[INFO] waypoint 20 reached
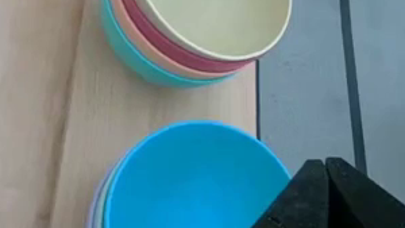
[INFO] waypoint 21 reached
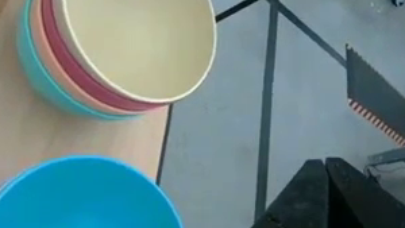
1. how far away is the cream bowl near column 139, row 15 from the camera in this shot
434 millimetres.
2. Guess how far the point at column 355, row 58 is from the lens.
2873 millimetres.
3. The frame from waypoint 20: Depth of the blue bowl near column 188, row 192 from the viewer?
372 millimetres.
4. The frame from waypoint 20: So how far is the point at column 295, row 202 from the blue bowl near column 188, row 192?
300 millimetres.
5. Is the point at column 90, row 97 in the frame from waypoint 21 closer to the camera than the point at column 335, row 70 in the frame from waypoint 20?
Yes.
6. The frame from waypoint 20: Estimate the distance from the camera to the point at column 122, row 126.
421 millimetres.
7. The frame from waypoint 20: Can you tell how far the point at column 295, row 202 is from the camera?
77 millimetres.
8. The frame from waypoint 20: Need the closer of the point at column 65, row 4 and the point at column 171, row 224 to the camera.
The point at column 171, row 224.
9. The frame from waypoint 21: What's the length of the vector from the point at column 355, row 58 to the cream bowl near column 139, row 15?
2695 millimetres.
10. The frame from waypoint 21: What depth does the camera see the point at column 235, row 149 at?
1871 millimetres.
